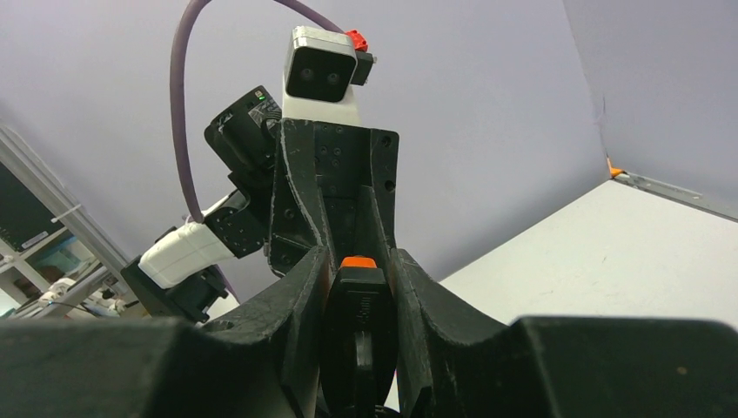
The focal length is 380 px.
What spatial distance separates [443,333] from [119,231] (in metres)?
0.820

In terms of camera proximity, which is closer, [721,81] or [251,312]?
[251,312]

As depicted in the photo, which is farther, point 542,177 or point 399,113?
point 542,177

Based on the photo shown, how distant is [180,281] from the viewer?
48.7 cm

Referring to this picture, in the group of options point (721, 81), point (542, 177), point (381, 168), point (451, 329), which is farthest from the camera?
point (542, 177)

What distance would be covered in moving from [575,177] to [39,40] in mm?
1096

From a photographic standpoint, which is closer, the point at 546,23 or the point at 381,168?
the point at 381,168

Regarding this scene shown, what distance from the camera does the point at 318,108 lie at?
0.263 m

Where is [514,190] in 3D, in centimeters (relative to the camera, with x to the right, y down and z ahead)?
(34.8, -4.3, 88.5)

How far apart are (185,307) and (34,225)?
2.393m

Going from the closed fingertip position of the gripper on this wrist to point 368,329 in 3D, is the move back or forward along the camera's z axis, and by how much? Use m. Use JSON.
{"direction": "back", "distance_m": 0.035}

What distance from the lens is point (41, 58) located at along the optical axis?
610 millimetres

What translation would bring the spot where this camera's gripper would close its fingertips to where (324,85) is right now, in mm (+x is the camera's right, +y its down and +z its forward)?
(-26, -101, 107)

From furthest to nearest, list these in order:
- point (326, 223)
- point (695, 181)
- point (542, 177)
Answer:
point (542, 177) → point (695, 181) → point (326, 223)

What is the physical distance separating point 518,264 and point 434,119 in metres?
0.351

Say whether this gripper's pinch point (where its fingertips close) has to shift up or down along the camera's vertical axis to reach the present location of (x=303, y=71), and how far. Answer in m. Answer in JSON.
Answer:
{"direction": "up", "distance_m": 0.108}

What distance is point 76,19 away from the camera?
603 mm

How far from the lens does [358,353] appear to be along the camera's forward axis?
0.110 meters

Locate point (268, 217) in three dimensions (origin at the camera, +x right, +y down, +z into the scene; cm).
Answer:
(-9.2, 0.8, 35.7)

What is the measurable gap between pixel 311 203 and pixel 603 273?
0.652 m

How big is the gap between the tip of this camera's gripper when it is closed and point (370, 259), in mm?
13

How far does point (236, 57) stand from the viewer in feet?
2.194

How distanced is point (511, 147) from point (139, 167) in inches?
30.04

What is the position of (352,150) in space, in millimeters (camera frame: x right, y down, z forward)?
(-9, -39, 255)

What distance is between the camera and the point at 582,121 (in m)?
0.865

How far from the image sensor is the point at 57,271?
2.511 metres

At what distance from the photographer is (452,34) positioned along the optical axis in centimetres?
73.8
